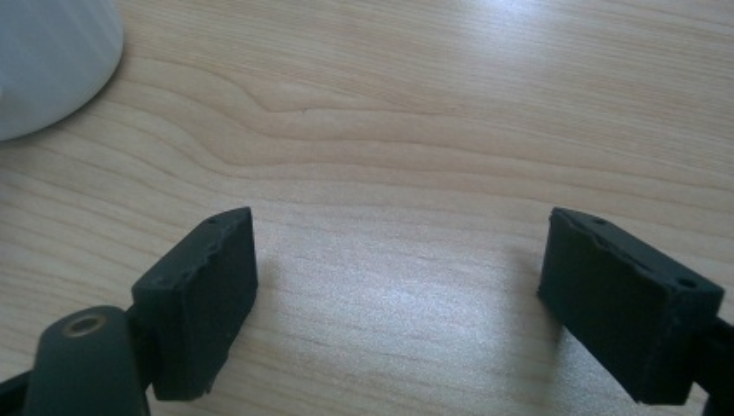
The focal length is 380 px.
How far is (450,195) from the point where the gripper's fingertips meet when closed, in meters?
0.022

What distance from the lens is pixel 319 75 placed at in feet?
0.471

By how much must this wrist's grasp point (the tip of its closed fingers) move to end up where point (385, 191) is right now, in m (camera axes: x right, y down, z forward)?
(-0.003, -0.012, 0.007)

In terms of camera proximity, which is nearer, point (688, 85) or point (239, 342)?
point (239, 342)

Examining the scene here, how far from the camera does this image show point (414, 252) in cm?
11.0

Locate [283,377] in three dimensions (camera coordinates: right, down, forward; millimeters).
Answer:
(-21, 43, 94)

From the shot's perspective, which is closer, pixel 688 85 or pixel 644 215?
pixel 644 215

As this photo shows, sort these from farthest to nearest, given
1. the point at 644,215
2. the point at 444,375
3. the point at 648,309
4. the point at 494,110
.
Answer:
the point at 494,110
the point at 644,215
the point at 444,375
the point at 648,309

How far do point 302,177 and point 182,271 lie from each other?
6.3cm

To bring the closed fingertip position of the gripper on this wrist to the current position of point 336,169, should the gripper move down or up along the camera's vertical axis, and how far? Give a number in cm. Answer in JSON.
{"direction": "up", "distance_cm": 1.9}

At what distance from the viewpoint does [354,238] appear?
112mm

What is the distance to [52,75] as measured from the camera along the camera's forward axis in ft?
0.390

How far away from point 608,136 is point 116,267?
0.533 ft

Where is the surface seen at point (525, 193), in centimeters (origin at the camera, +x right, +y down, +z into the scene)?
(5.0, -0.5, 11.9)

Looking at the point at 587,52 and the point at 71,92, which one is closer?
the point at 71,92

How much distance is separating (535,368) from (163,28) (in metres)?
0.184

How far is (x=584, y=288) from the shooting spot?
7.6cm

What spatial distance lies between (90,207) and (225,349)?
0.078 meters

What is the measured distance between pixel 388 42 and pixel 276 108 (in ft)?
0.178

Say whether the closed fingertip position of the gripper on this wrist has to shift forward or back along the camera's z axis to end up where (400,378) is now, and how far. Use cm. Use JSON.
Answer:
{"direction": "back", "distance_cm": 1.8}

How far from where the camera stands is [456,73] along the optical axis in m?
0.143

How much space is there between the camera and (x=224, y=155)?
0.414 ft

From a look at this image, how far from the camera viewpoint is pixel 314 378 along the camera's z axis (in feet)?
0.309

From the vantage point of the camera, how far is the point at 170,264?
0.065m

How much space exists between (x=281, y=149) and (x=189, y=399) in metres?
0.082

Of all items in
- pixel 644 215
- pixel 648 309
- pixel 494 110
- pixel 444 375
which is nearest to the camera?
pixel 648 309

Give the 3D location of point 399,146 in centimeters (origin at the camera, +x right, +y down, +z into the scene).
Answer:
(1.1, -2.1, 12.8)
